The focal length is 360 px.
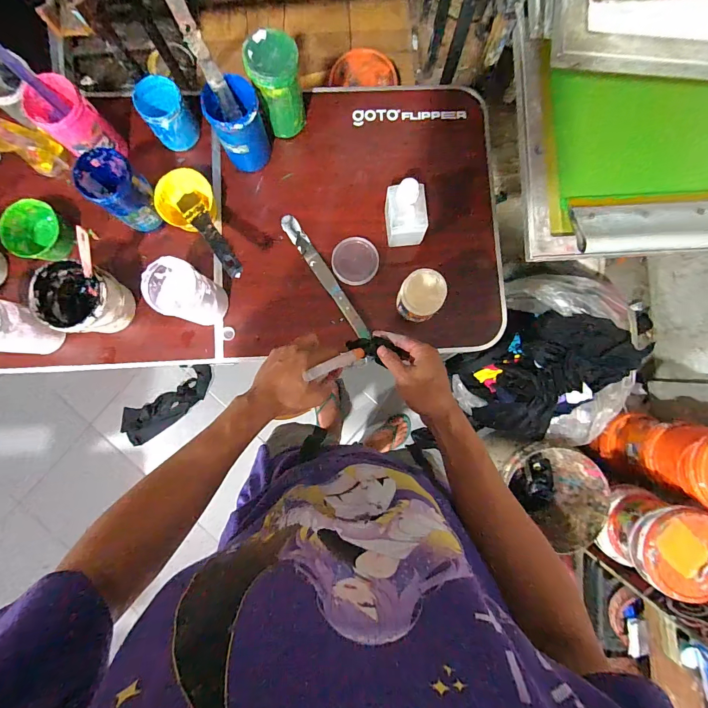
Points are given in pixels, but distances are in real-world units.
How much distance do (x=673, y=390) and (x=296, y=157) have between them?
4.798 ft

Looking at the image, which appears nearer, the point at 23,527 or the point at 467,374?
the point at 467,374

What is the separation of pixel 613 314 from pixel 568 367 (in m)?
0.231

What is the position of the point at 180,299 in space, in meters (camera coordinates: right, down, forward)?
(-0.330, -0.104, 0.691)

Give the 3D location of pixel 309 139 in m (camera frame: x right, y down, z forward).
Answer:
(-0.096, -0.466, 0.791)

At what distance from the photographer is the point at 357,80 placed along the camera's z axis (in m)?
1.140

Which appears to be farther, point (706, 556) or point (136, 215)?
point (706, 556)

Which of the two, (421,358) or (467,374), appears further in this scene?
(467,374)

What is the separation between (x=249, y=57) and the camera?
0.626 meters

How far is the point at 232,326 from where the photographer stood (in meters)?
0.751

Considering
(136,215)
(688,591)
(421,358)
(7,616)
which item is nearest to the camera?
(7,616)

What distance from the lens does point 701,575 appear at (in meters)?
0.908

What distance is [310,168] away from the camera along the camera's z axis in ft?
2.621

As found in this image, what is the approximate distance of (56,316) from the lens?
2.229 ft

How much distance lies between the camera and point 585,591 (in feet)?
4.163

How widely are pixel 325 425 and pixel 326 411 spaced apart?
0.178ft

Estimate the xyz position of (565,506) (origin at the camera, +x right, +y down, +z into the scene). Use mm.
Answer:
(709, 509, 1215)

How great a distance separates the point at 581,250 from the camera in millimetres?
665

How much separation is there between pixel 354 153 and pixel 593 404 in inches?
37.87

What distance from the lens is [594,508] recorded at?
109.6 cm

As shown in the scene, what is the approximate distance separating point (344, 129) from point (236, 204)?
0.291 meters

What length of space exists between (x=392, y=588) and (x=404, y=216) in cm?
61.4

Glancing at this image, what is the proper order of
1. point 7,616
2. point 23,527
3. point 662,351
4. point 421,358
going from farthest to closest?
point 23,527, point 662,351, point 421,358, point 7,616
